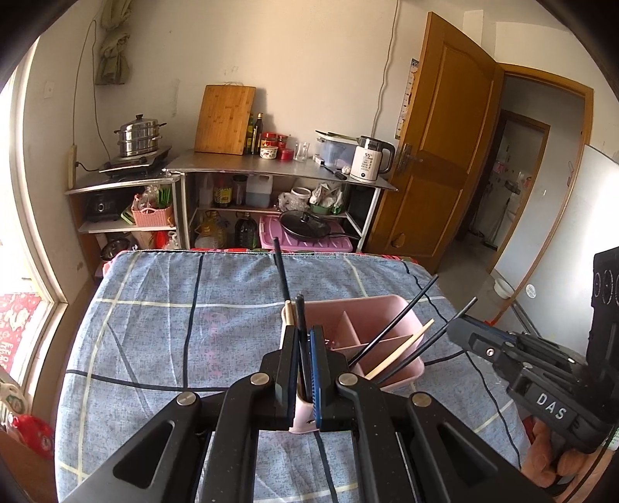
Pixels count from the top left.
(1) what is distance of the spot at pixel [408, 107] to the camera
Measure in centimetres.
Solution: 102.6
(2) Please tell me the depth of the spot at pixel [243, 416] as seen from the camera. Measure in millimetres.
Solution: 61
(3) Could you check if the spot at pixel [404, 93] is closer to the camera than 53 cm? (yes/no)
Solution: no
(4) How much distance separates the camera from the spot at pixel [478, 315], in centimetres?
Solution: 162.8
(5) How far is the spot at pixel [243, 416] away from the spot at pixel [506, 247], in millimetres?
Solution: 3075
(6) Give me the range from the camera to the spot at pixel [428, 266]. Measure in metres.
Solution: 1.822
